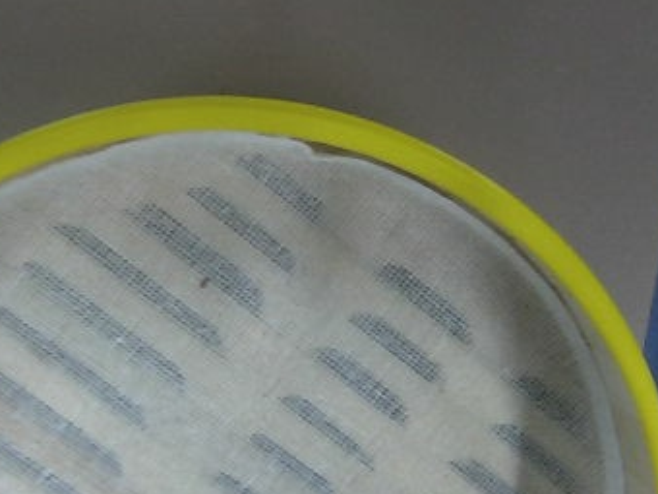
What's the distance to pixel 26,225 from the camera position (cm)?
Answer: About 23.1 centimeters.
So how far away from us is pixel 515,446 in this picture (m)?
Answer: About 0.248 meters.
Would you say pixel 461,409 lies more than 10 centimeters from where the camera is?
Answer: Yes.
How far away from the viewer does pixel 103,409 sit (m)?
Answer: About 0.234 meters.
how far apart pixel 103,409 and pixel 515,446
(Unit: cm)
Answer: About 11.3 centimeters.
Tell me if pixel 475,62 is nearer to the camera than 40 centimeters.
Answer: Yes.
